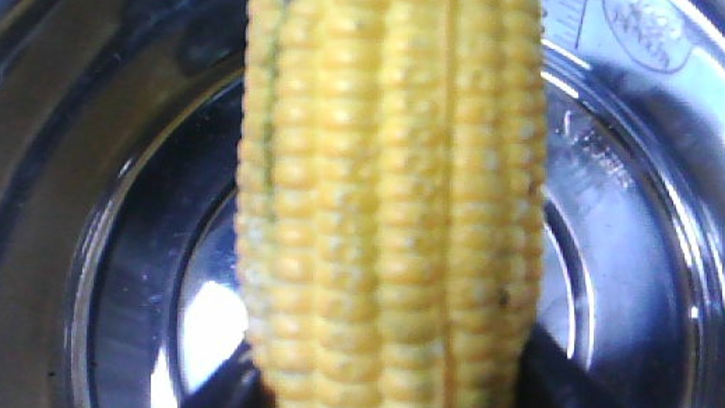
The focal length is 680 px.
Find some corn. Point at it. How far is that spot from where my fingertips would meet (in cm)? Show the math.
Where the fingertips would meet: pixel (383, 373), depth ≈ 11.7 cm
Corn: pixel (391, 175), depth ≈ 8.6 cm
Ahead = object depth - fingertip depth = 8.6 - 11.7 = -3.1 cm
Right of the fingertips ≈ 0.1 cm
Down from the fingertips ≈ -3.3 cm
Straight-line distance = √(ahead² + right² + down²) = √((-3.1)² + 0.1² + (-3.3)²) = 4.5 cm
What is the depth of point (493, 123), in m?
0.089
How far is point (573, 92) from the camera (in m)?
0.201
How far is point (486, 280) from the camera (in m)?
0.088
